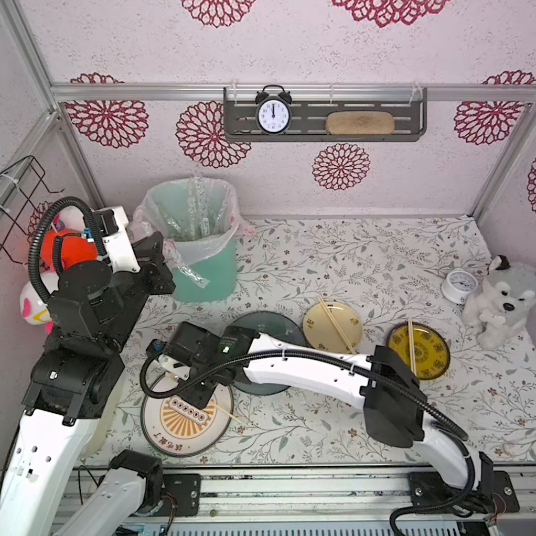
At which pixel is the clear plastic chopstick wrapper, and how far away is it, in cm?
(200, 280), 66.7 cm
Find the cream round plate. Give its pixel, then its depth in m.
(320, 332), 0.971 m
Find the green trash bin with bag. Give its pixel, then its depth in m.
(199, 223), 0.931 m
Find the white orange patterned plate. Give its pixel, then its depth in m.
(172, 423), 0.839 m
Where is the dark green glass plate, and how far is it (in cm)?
(275, 325), 98.7 cm
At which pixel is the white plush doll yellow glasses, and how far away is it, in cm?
(36, 311), 80.9 cm
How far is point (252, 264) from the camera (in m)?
1.129
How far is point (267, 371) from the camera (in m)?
0.561
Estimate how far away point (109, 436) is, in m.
0.828
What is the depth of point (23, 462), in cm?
39.9
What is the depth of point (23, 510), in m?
0.385
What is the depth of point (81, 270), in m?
0.443
